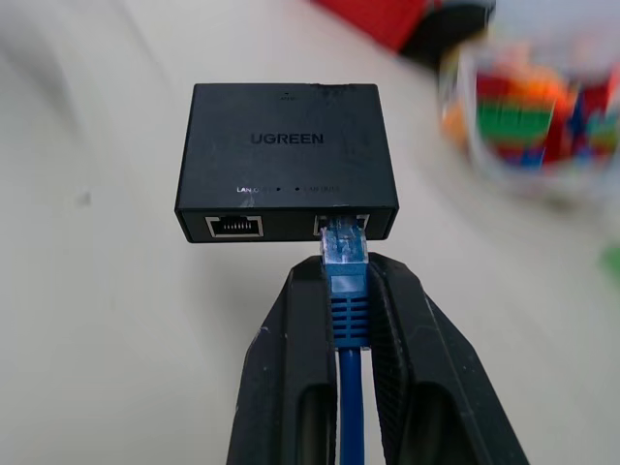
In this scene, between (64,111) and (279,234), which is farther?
(64,111)

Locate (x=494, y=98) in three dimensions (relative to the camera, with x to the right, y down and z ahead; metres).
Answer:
(0.155, -0.109, 0.310)

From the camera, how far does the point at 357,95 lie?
11.6cm

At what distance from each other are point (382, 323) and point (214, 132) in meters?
0.068

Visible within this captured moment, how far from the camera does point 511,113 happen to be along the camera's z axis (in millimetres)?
309

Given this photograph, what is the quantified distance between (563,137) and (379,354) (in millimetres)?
323

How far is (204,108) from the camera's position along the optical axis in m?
0.109

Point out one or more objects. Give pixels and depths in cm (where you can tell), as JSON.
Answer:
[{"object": "cable", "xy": [346, 292]}, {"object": "box", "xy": [286, 160], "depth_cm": 10.1}]

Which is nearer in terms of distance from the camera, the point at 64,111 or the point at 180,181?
the point at 180,181

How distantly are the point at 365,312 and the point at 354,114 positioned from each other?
0.191 feet

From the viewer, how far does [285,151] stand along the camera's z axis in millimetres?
102

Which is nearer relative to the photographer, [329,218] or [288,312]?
[288,312]

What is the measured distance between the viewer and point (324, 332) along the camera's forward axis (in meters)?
0.065

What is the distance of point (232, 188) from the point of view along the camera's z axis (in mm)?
96

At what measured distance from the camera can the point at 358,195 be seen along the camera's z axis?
0.317 feet

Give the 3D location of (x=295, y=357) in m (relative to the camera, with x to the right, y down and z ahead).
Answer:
(-0.001, 0.020, 0.061)

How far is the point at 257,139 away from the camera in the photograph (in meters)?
0.104
